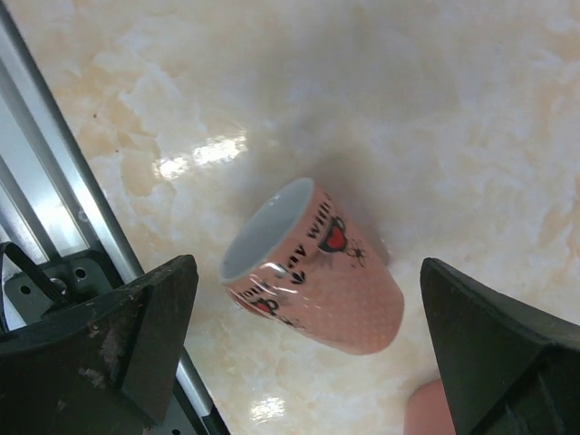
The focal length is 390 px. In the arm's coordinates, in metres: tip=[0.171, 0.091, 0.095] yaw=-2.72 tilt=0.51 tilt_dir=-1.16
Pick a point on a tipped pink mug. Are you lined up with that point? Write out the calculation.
Tipped pink mug: at (314, 272)
Going straight down, the gripper lands at: (305, 245)
Gap right in the picture ~ 0.003 m
Gap up in the picture ~ -0.012 m
Picture right, in the arm's axes = (cos(yaw), sin(yaw)) = (cos(-2.72), sin(-2.72)) = (-0.912, -0.409)
Picture up, in the arm's axes = (-sin(yaw), cos(yaw)) = (0.409, -0.912)
Move = gap right * picture right + gap up * picture up = 0.003 * (-0.912, -0.409) + (-0.012) * (0.409, -0.912) = (-0.008, 0.010) m
Target = tip + move = (0.171, 0.091) + (-0.008, 0.010) = (0.163, 0.101) m
Length of the move = sqrt((-0.008)**2 + 0.010**2) = 0.013 m
Lined up (within 0.02 m)? 0.013 < 0.02, so yes
